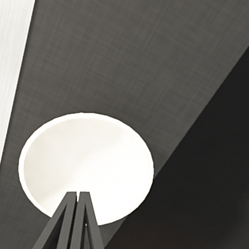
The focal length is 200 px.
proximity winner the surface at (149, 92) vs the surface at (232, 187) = The surface at (149, 92).
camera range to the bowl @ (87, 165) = 16.4 cm.
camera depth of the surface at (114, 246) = 65.5 cm.
